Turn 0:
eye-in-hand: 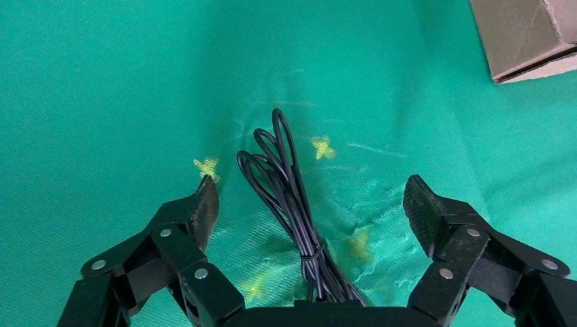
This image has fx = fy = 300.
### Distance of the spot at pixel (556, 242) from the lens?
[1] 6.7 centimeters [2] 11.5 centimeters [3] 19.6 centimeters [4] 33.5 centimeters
3

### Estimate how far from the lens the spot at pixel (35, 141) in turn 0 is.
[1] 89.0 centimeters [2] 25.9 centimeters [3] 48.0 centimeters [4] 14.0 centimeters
4

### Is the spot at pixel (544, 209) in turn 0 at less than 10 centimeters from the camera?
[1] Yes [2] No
2

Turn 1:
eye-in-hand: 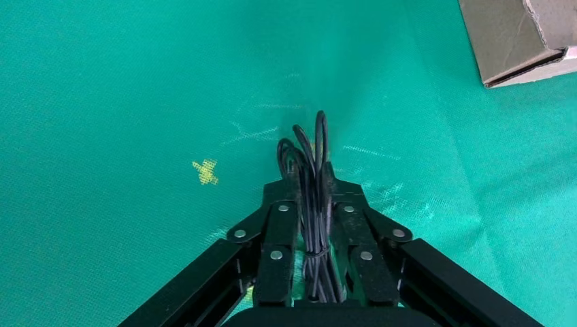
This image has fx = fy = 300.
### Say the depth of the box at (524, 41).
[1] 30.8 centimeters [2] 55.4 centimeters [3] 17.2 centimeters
3

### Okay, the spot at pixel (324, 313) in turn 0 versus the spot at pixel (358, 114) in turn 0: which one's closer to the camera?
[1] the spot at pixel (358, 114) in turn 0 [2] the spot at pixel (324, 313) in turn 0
2

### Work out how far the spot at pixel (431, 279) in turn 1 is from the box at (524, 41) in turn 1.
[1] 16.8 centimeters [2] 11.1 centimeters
1

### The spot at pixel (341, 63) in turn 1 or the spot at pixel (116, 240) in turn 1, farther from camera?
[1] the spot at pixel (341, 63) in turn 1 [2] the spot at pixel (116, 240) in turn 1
1

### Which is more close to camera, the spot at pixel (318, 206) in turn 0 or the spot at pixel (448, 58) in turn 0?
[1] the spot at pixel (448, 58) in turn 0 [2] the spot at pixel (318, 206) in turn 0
2

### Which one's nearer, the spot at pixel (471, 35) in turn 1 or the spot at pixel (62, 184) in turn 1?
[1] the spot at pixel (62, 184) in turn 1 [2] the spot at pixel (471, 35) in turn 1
1

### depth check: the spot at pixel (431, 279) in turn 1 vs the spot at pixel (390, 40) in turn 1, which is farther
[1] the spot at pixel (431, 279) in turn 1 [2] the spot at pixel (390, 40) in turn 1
2

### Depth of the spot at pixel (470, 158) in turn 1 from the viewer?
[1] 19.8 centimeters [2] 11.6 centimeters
1

